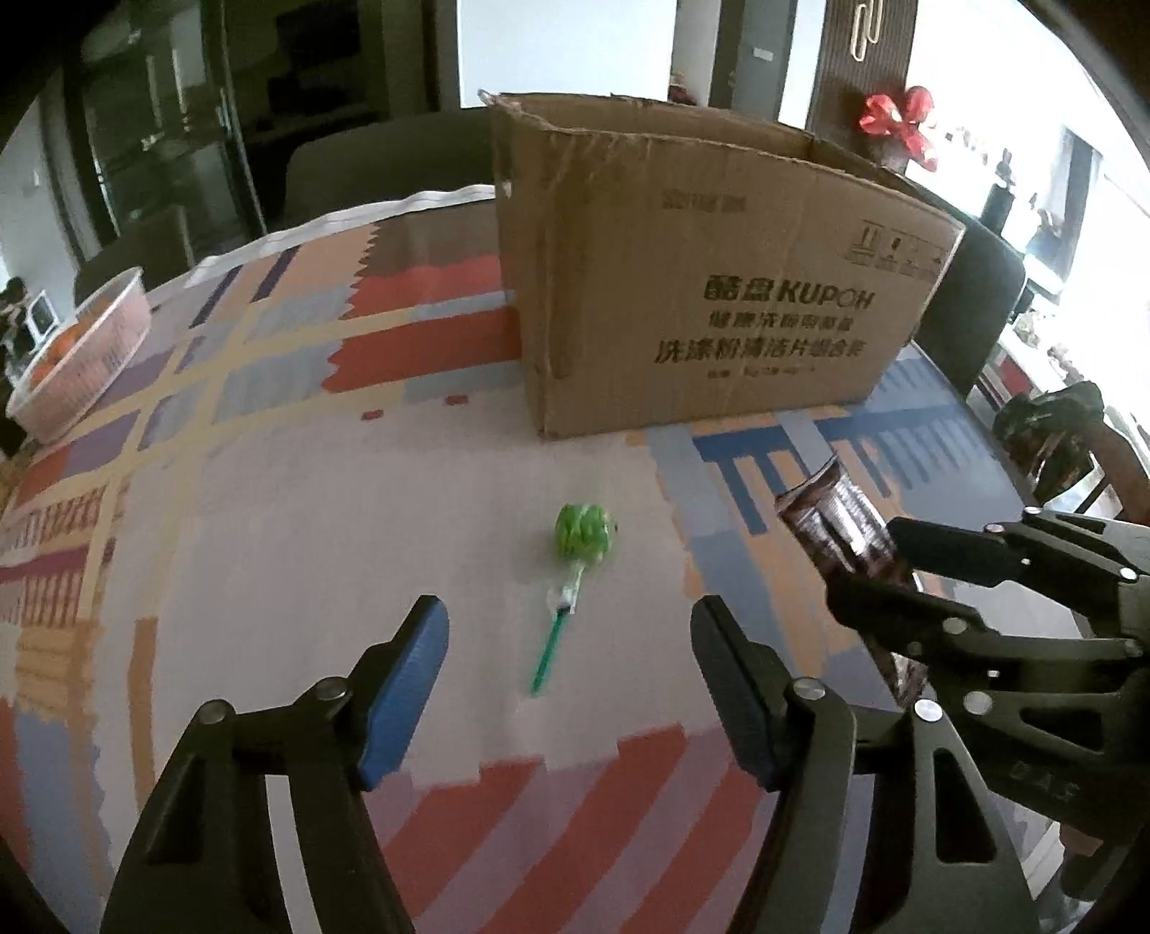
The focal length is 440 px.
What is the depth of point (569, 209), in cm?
12.0
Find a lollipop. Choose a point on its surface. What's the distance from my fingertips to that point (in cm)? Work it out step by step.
Where the fingertips would meet: at (569, 603), depth ≈ 13.1 cm
Lollipop: at (584, 530), depth ≈ 16.8 cm
Ahead = object depth − fingertip depth = 16.8 − 13.1 = 3.7 cm
Right of the fingertips ≈ 0.6 cm
Down from the fingertips ≈ -1.9 cm
Total distance = √(ahead² + right² + down²) = √(3.7² + 0.6² + (-1.9)²) = 4.2 cm
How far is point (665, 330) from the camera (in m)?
0.17
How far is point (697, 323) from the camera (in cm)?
17.2
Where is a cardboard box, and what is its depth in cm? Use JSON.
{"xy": [696, 261], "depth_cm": 14.4}
